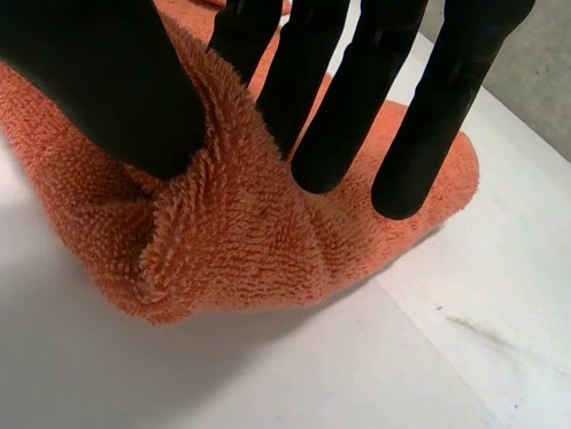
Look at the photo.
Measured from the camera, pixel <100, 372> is 111 millimeters away.
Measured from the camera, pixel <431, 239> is 248 millimeters away.
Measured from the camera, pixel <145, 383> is 115 millimeters away.
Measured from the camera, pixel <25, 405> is 98 millimeters away.
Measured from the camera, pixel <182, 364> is 124 millimeters away.
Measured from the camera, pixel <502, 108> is 621 millimeters away.
